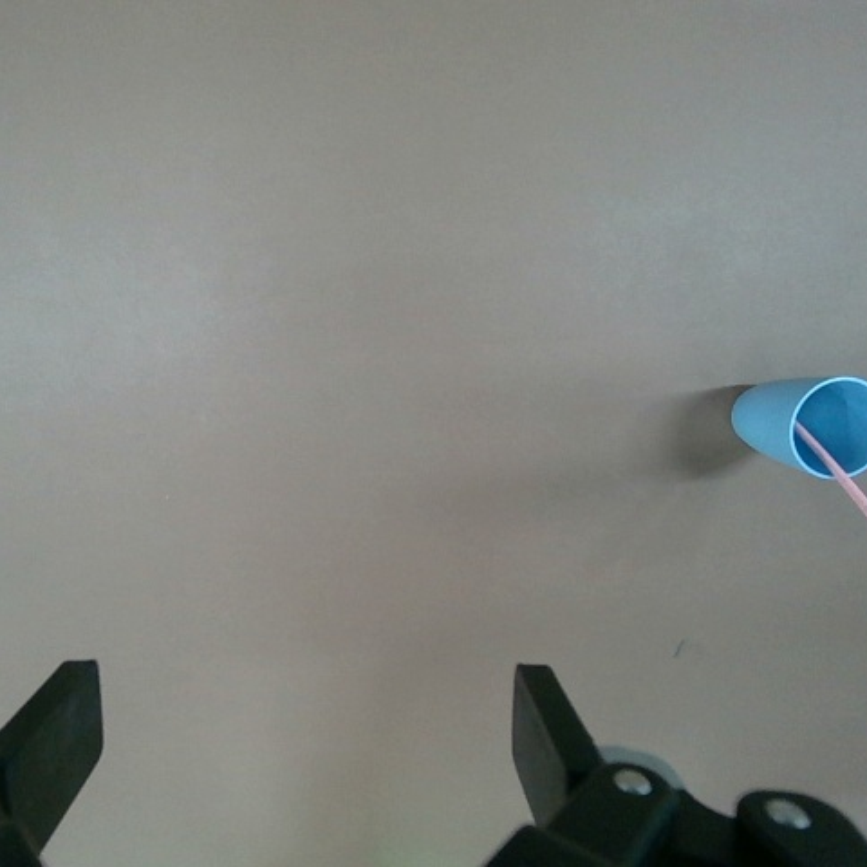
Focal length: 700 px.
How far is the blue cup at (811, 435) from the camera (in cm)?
54.0
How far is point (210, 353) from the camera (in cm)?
61.2
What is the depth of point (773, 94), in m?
0.59
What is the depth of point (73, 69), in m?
0.58
